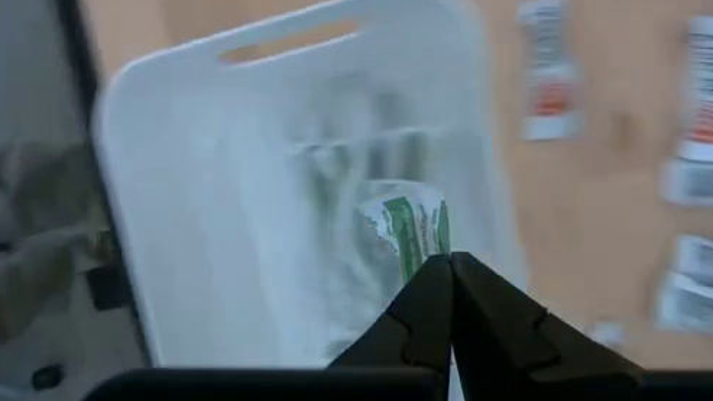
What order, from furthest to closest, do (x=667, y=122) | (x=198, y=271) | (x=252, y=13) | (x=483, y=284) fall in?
(x=198, y=271) → (x=252, y=13) → (x=667, y=122) → (x=483, y=284)

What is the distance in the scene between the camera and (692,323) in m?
0.200

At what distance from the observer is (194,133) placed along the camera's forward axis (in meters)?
0.254

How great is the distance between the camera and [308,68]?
0.769ft

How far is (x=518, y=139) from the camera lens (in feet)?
0.695

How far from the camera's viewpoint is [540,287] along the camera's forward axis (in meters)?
0.216

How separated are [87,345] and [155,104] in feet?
4.140

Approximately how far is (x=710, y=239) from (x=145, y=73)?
0.243m

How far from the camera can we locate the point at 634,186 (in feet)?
0.658

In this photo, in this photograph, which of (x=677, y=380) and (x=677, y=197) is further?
(x=677, y=197)

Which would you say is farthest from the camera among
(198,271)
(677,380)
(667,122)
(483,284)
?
(198,271)

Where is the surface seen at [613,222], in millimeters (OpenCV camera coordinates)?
(118, 10, 205)

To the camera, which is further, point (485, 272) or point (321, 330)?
point (321, 330)

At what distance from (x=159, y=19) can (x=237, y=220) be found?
113 millimetres

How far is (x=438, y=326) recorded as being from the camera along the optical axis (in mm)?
69

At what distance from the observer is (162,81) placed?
0.621 feet

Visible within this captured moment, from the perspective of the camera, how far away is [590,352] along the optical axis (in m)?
0.059

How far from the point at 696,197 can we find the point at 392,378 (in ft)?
0.718

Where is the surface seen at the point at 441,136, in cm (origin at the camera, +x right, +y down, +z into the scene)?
(4.1, -3.0, 22.1)

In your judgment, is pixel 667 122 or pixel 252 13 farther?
pixel 252 13

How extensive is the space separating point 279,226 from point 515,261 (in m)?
0.119

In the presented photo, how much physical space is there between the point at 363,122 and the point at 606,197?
0.392ft

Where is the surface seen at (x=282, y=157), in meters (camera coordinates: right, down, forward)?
(-0.037, -0.022, 0.242)
